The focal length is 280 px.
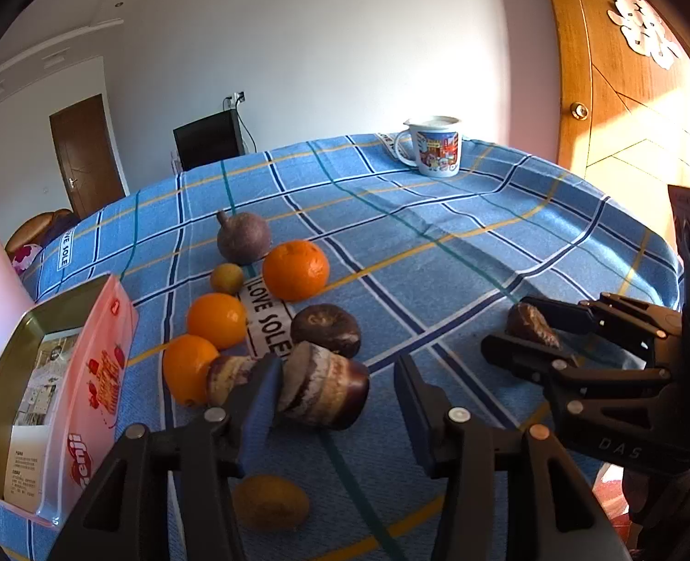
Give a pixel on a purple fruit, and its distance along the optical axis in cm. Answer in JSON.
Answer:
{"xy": [243, 237], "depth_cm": 22.2}

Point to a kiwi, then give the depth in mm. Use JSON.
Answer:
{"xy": [271, 502], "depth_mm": 72}

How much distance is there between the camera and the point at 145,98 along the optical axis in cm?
185.6

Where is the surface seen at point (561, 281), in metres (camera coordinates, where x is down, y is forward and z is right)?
(-0.001, 0.188, 0.184)

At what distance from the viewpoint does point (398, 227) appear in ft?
0.884

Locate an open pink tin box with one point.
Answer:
[61, 390]

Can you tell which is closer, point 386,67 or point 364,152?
point 364,152

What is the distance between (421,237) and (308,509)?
0.228 meters

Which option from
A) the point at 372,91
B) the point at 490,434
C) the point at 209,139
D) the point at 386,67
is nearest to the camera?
the point at 490,434

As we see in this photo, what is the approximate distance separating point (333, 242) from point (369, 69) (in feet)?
3.828

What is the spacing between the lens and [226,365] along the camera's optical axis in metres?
0.117

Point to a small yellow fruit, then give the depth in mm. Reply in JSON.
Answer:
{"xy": [226, 278], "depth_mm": 200}

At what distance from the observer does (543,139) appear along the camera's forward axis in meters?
0.747

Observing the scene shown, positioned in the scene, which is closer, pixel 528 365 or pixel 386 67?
pixel 528 365

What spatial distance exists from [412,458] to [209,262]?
24.2cm

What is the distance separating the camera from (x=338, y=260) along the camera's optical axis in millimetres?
236

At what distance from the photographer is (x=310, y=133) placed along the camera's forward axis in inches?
52.37

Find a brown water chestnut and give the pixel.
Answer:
(327,390)

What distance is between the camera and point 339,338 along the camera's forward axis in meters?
0.140

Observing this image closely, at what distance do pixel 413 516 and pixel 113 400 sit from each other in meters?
0.178

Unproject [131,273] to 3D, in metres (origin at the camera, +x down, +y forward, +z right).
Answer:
(-0.011, 0.255, -0.245)

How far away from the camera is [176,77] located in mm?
1525
